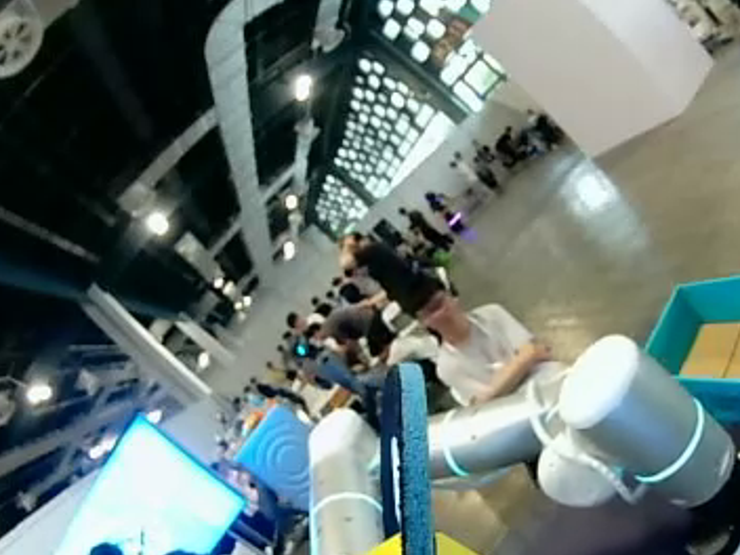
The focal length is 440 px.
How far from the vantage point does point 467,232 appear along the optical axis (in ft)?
24.25

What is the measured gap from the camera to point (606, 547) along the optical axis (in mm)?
672

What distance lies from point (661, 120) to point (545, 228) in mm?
2186

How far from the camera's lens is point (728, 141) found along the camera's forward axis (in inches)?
117.28

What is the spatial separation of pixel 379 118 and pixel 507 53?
3088mm

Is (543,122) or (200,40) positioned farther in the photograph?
(543,122)

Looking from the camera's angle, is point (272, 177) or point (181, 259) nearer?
point (181, 259)

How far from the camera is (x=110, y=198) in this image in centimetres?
521.6

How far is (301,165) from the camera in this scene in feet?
27.32

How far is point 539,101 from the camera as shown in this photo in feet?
18.71

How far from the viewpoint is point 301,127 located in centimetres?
807.6

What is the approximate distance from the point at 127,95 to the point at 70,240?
1966mm

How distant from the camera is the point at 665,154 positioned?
397.1cm

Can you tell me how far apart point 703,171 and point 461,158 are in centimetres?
497.5

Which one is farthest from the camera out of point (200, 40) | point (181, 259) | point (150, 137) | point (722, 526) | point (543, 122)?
point (181, 259)

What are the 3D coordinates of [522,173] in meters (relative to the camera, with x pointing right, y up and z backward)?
(2.596, 1.921, -7.363)

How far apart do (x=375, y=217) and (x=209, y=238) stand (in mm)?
3029

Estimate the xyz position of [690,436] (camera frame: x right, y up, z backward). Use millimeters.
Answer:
(281, -127, -295)

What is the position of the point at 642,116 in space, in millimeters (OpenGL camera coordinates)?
(3353, 2289, -4703)

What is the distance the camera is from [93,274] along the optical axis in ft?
18.60

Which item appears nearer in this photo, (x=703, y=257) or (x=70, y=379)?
(x=703, y=257)

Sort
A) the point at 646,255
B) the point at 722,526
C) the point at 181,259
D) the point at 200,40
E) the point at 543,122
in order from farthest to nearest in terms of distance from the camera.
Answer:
the point at 181,259
the point at 543,122
the point at 200,40
the point at 646,255
the point at 722,526

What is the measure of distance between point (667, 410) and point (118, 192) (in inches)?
250.77
